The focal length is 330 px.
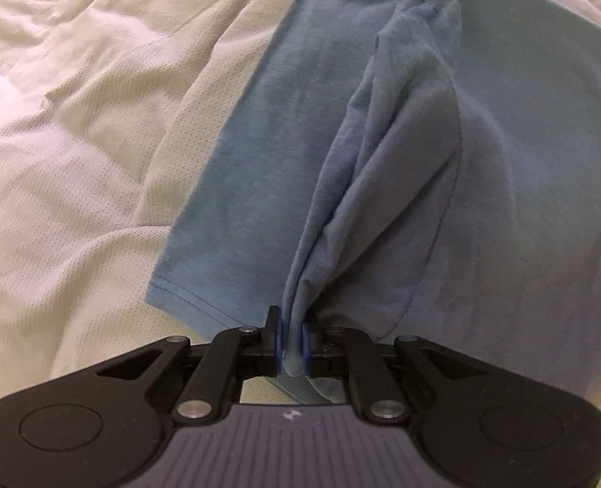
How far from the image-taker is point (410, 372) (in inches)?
3.11

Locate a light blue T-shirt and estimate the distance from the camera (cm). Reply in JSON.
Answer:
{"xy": [519, 152], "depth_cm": 12.9}

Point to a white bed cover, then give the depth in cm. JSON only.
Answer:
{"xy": [55, 152], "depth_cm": 17.8}

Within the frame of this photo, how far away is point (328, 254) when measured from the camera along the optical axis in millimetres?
126

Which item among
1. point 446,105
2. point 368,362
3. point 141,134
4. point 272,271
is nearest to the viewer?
point 368,362

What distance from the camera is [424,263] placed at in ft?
0.453

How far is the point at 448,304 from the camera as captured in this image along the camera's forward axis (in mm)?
136

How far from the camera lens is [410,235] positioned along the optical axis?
0.136m

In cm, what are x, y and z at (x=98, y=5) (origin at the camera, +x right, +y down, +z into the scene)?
(-16.7, -19.8, 17.7)

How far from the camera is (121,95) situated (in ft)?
0.586

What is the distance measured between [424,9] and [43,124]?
268mm

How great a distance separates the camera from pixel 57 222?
0.171 metres

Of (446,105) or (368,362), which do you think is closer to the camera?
(368,362)

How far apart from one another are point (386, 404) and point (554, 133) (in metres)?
0.156

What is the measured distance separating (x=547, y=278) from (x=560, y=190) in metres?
0.044

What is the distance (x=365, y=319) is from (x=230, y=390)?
0.082 metres

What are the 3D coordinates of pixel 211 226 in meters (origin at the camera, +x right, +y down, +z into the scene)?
(-0.042, -0.008, 0.152)

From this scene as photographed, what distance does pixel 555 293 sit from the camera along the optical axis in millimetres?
124
